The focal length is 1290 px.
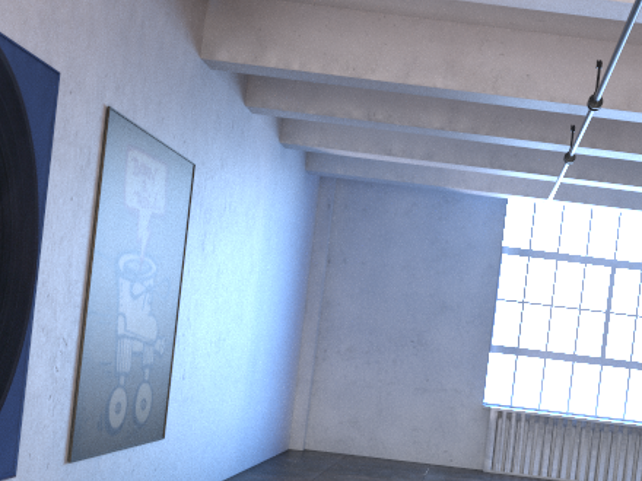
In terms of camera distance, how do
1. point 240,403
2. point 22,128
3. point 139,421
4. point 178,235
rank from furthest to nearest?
point 240,403, point 178,235, point 139,421, point 22,128

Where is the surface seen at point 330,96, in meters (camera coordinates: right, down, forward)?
(0.10, -1.27, 11.86)

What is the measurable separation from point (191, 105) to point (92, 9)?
2.47 m

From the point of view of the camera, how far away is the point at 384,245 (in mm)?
17261

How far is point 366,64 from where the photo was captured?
393 inches

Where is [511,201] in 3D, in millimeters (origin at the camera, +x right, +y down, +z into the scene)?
(2525, -526, 17230)

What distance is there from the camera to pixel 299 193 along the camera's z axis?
614 inches

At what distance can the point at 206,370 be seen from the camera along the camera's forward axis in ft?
37.5

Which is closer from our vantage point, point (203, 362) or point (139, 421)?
point (139, 421)

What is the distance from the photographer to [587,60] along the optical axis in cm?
978

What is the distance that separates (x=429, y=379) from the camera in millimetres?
17031

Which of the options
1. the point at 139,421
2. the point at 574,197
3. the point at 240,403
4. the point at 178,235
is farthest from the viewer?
the point at 574,197

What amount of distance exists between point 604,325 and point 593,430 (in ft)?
4.68

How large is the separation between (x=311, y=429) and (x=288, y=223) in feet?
11.4

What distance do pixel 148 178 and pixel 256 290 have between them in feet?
15.0

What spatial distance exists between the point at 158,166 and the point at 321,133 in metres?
4.85

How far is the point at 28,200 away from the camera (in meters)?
6.81

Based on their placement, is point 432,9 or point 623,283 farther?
point 623,283

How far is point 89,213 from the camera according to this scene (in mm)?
7840

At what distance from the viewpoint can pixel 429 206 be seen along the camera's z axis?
56.5 feet

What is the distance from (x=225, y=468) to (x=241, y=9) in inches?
186

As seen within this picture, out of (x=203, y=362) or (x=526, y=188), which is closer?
(x=203, y=362)

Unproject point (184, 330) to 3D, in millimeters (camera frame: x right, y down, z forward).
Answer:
(-1071, 718, 10468)
